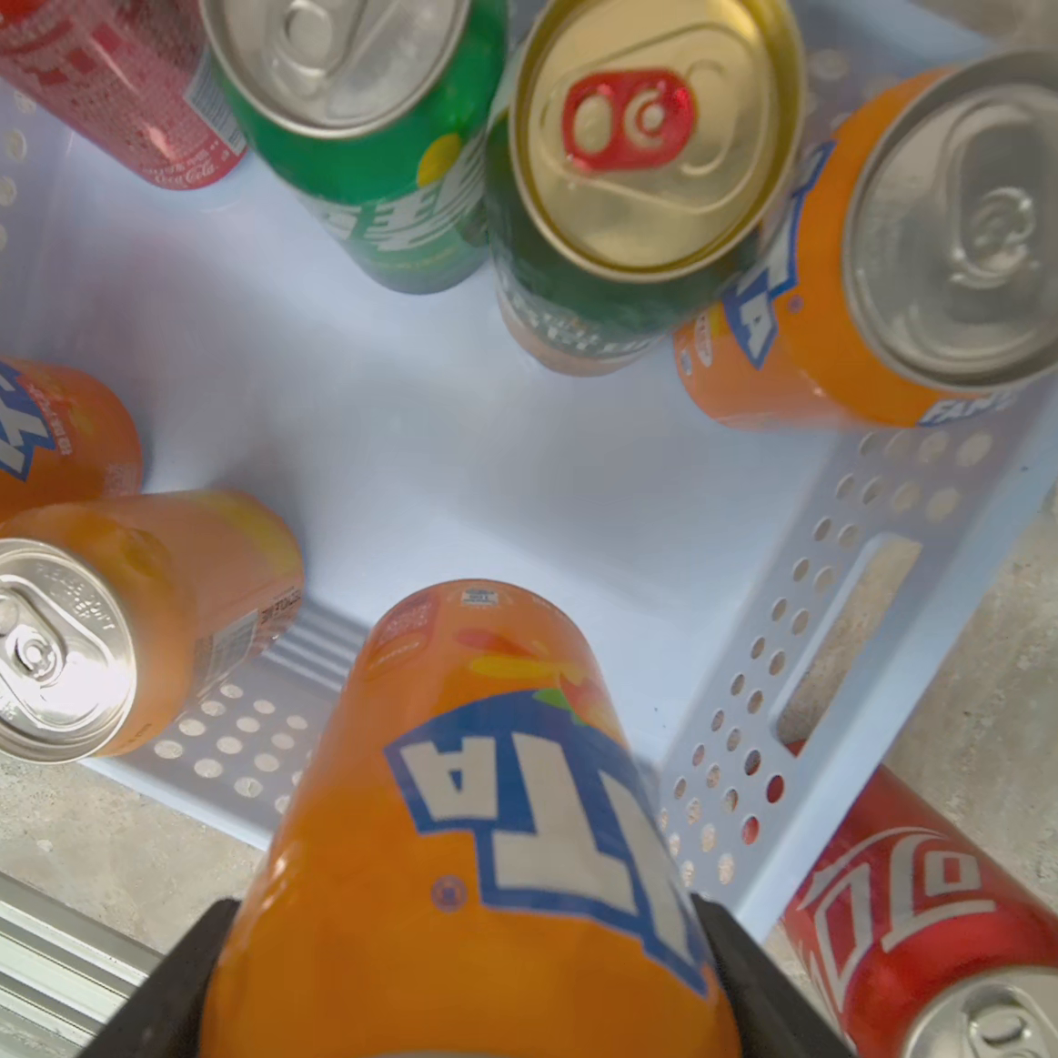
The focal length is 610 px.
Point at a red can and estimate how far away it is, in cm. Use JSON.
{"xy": [939, 945], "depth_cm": 15.5}
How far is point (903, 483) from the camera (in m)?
0.186
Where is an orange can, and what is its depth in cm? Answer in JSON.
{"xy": [957, 245], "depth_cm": 11.5}
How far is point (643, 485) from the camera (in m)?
0.240
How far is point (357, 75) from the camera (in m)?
0.122
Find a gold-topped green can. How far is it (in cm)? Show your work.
Position in the image: (644, 142)
Edge pixels: (488, 187), (781, 187)
Apparent span = 781 - 488 = 293 px
Real span ~ 5.7 cm
Depth = focal length * real span / apparent span = 610 * 5.7 / 293 = 11.9 cm
